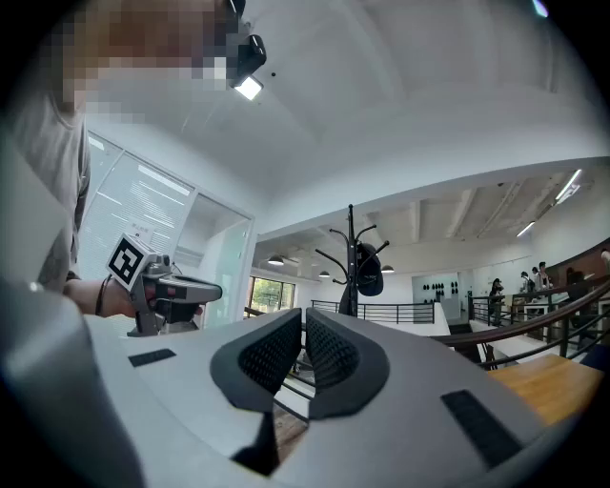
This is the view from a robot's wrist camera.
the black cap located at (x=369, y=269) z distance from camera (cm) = 67.3
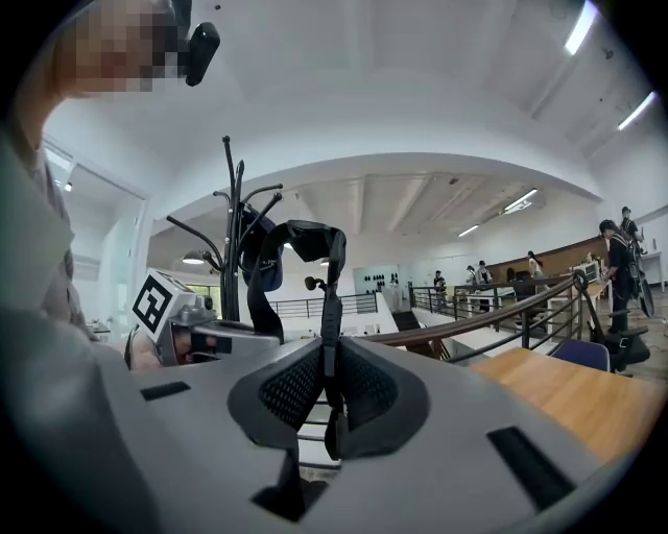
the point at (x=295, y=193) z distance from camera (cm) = 289.5
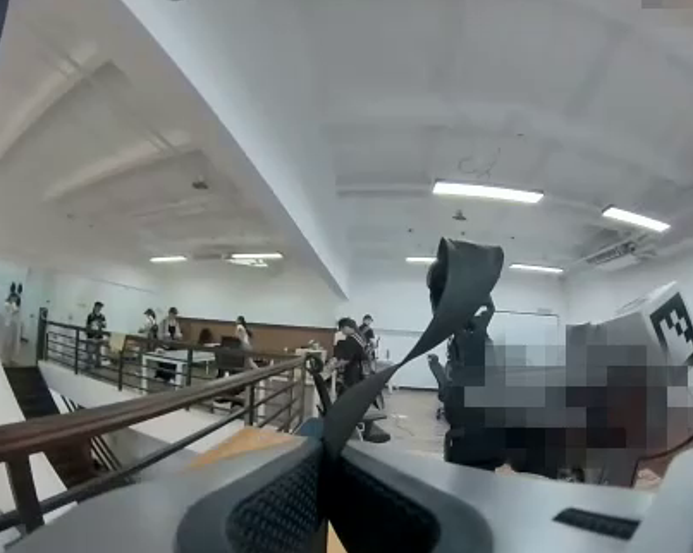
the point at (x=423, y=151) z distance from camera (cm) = 290.3
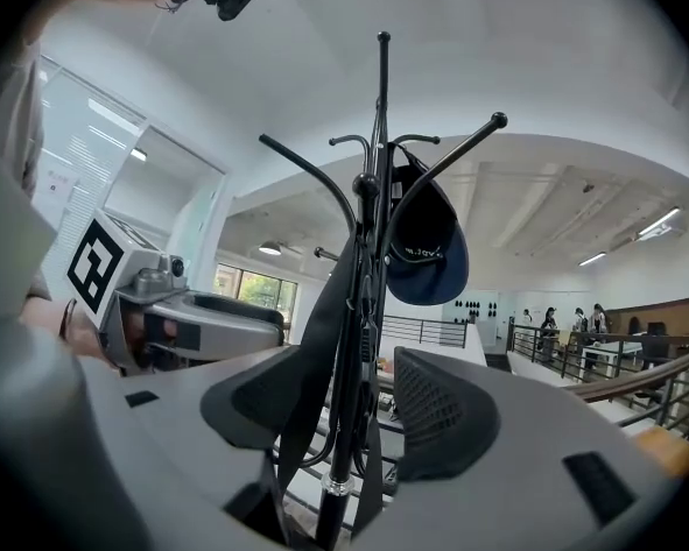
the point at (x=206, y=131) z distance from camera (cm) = 110.0
